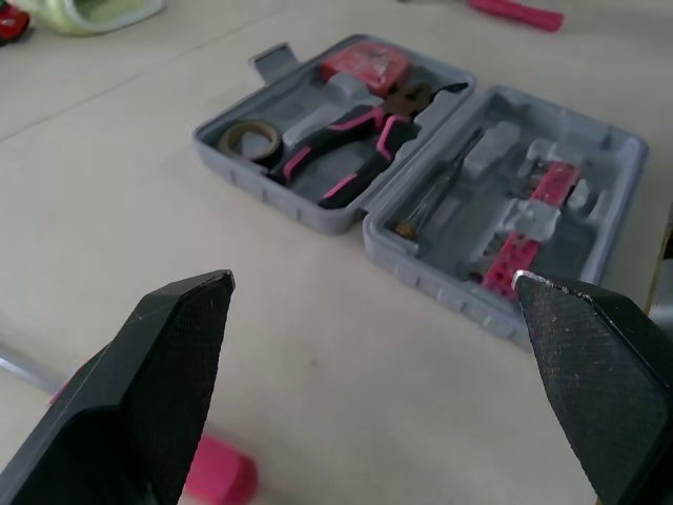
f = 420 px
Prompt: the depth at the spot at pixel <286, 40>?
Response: 38.7 cm

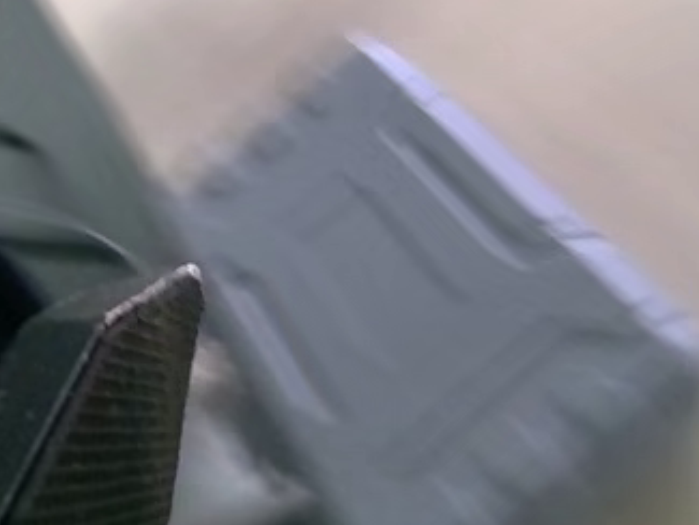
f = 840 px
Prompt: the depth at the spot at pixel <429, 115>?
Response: 28.6 cm

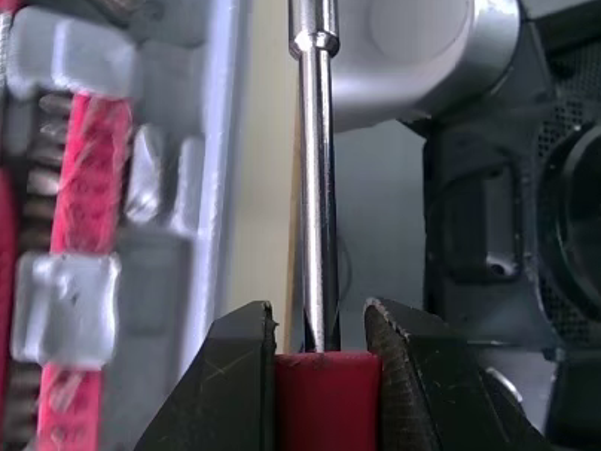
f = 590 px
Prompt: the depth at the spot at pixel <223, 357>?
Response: 7.5 cm

